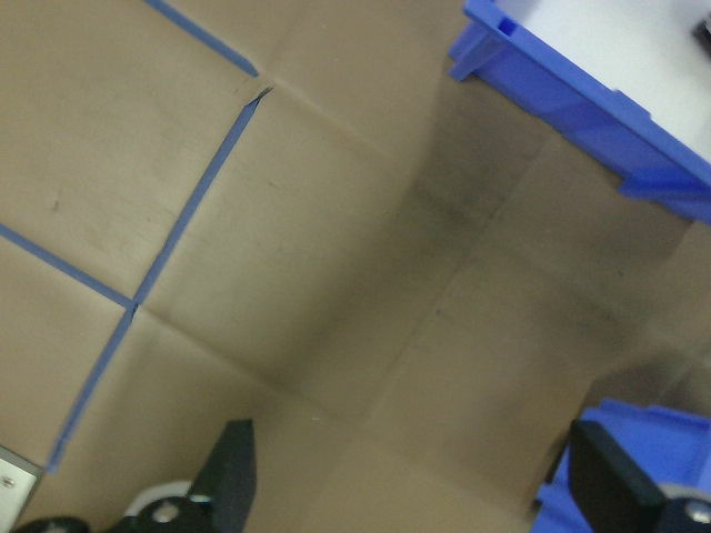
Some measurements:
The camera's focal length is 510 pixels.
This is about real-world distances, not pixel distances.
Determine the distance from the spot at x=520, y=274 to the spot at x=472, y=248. 5.2 cm
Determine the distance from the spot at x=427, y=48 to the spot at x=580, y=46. 13.1 cm
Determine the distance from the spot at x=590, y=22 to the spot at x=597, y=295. 24.0 cm
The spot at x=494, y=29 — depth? 30.3 cm
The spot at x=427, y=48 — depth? 44.0 cm
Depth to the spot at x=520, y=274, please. 47.5 cm
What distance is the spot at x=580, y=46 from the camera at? 43.9 cm
